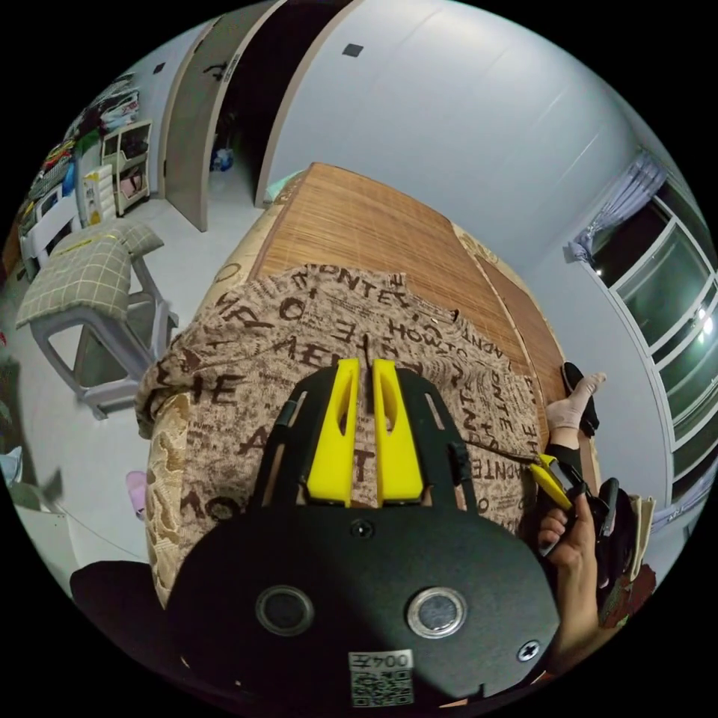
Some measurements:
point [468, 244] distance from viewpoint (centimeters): 102.2
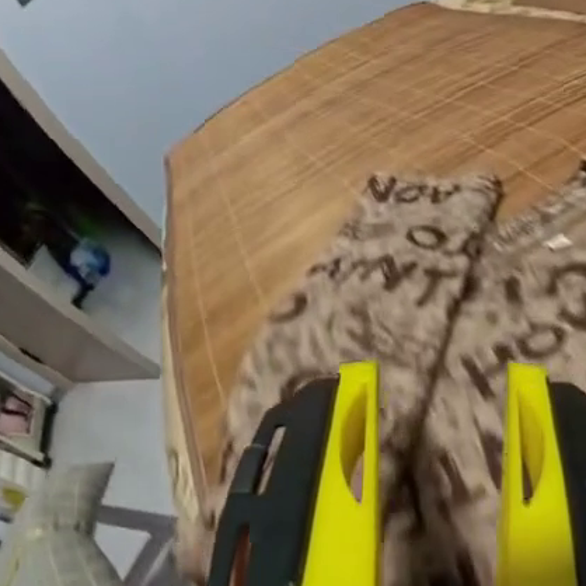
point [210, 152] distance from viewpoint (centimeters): 91.2
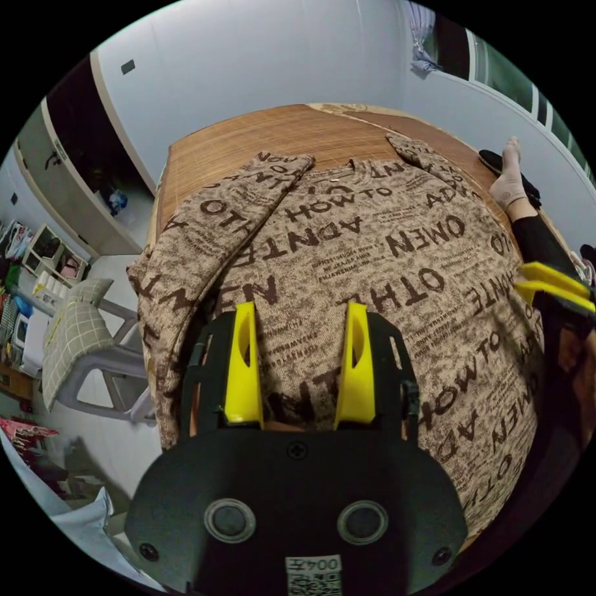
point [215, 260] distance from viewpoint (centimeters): 19.6
